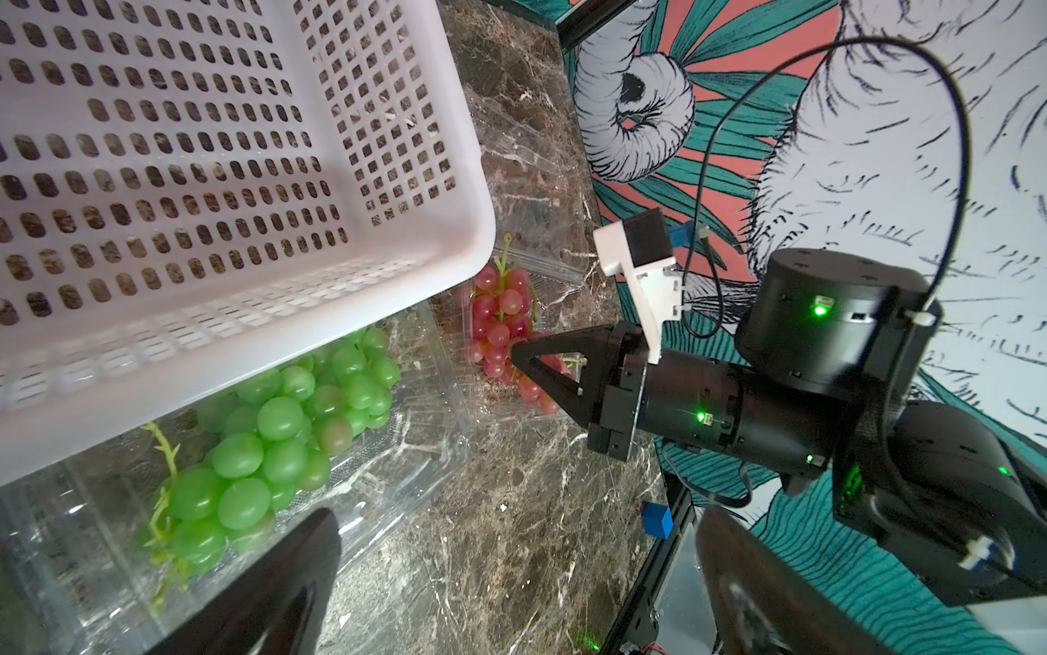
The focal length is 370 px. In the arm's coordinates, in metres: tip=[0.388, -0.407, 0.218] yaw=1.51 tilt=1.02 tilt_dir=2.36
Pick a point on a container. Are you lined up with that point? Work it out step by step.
Container: at (78, 574)
Going straight down, the gripper lands at: (320, 470)
Gap right in the picture ≈ -0.076 m
Gap up in the picture ≈ -0.040 m
Picture right, in the arm's axes = (cos(yaw), sin(yaw)) = (cos(1.51), sin(1.51)) = (0.061, 0.998)
Picture up, in the arm's axes = (-sin(yaw), cos(yaw)) = (-0.998, 0.061)
Move = gap right · picture right + gap up · picture up = -0.076 · (0.061, 0.998) + (-0.040) · (-0.998, 0.061) = (0.035, -0.078) m
New position = tip + move = (0.388, -0.407) + (0.035, -0.078) = (0.423, -0.485) m
Length of the move = √(0.035² + (-0.078)²) = 0.085 m
Lined up (within 0.02 m)? 0.085 ≥ 0.02, so no
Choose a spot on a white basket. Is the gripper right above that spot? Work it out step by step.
White basket: at (245, 187)
Going straight down, the gripper lands at: (320, 470)
Gap right in the picture ≈ -0.041 m
Gap up in the picture ≈ 0.152 m
Picture right, in the arm's axes = (cos(yaw), sin(yaw)) = (cos(1.51), sin(1.51)) = (0.061, 0.998)
Picture up, in the arm's axes = (-sin(yaw), cos(yaw)) = (-0.998, 0.061)
Move = gap right · picture right + gap up · picture up = -0.041 · (0.061, 0.998) + 0.152 · (-0.998, 0.061) = (-0.154, -0.032) m
New position = tip + move = (0.388, -0.407) + (-0.154, -0.032) = (0.234, -0.439) m
Length of the move = √((-0.154)² + (-0.032)²) = 0.157 m
Lined up (within 0.02 m)? 0.157 ≥ 0.02, so no
